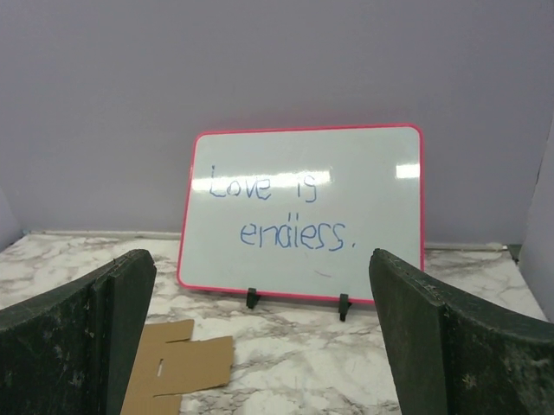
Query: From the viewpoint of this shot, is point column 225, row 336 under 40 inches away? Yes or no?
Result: Yes.
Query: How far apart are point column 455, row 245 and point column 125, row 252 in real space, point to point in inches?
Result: Looks like 27.4 inches.
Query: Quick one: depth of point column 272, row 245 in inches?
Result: Roughly 25.3 inches.
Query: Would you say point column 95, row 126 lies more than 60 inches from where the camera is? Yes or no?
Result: No.
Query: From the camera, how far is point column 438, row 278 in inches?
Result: Point column 438, row 278 sits about 26.2 inches away.
